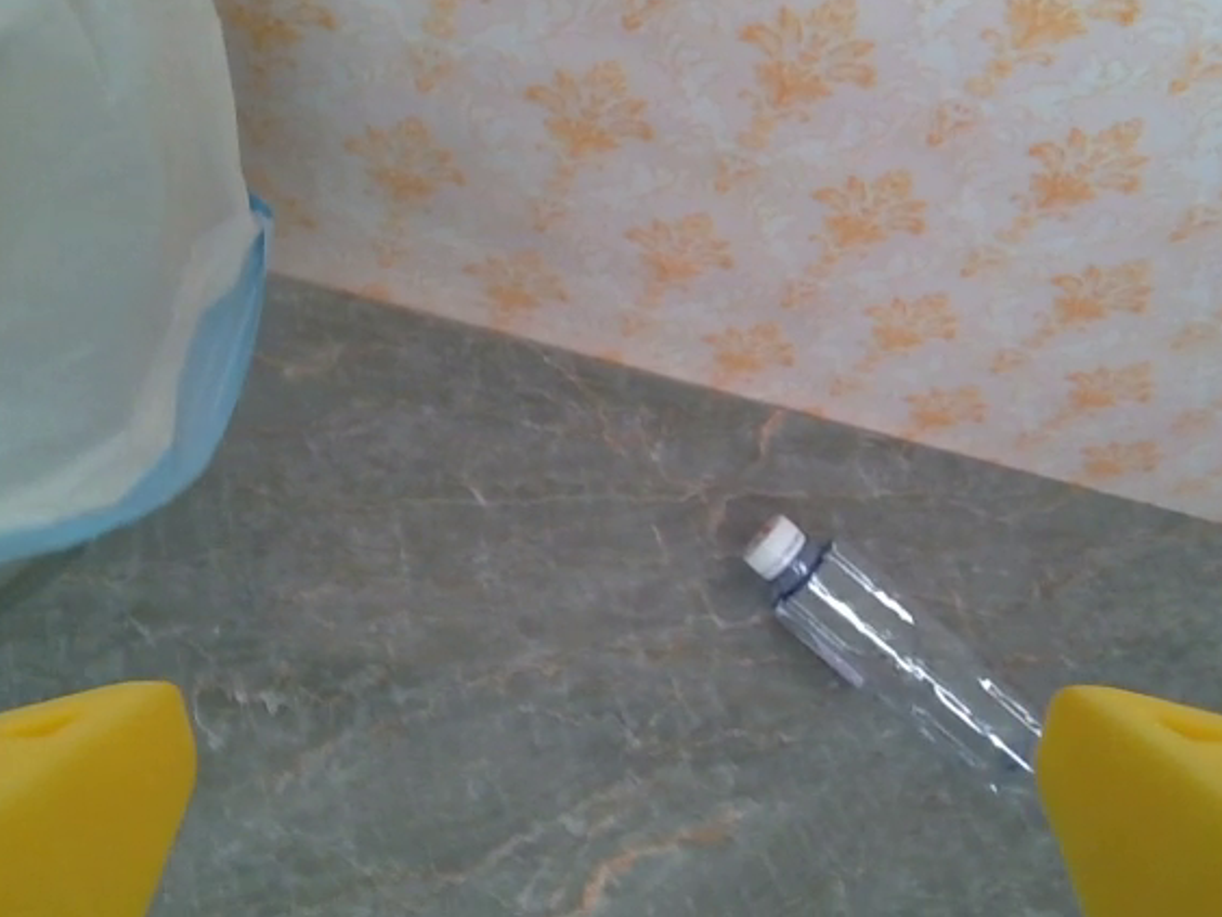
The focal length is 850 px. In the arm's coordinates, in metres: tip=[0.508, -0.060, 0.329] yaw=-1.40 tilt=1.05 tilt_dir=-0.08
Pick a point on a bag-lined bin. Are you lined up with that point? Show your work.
Bag-lined bin: pixel (70, 278)
Going straight down, the gripper lands at: (326, 873)
Gap right in the picture ≈ -0.094 m
Gap up in the picture ≈ 0.103 m
Picture right, in the arm's axes = (cos(yaw), sin(yaw)) = (cos(-1.40), sin(-1.40)) = (0.170, -0.985)
Picture up, in the arm's axes = (-sin(yaw), cos(yaw)) = (0.985, 0.170)
Move = gap right * picture right + gap up * picture up = -0.094 * (0.170, -0.985) + 0.103 * (0.985, 0.170) = (0.085, 0.110) m
Target = tip + move = (0.508, -0.060) + (0.085, 0.110) = (0.593, 0.050) m
Length of the move = sqrt(0.085^2 + 0.110^2) = 0.139 m
Lined up (within 0.02 m)? 0.139 >= 0.02, so no
